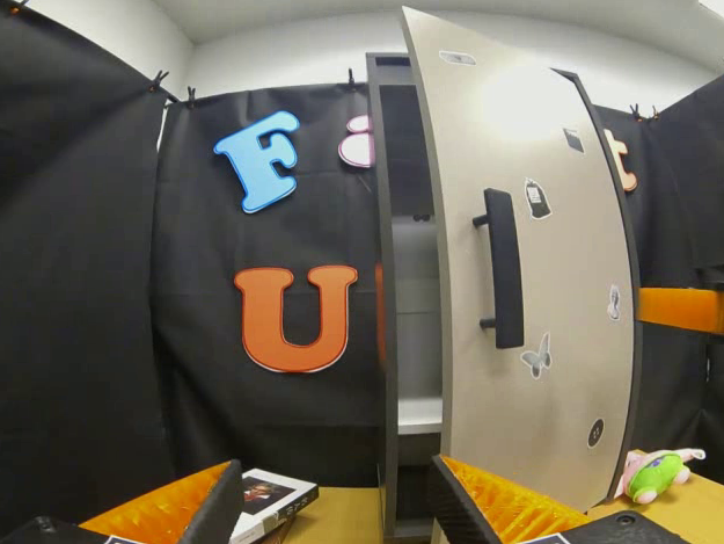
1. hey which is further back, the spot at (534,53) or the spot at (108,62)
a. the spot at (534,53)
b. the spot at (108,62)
a
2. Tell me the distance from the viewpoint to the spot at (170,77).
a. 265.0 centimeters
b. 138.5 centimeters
b
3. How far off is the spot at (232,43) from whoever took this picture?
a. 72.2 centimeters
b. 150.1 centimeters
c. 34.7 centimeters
b
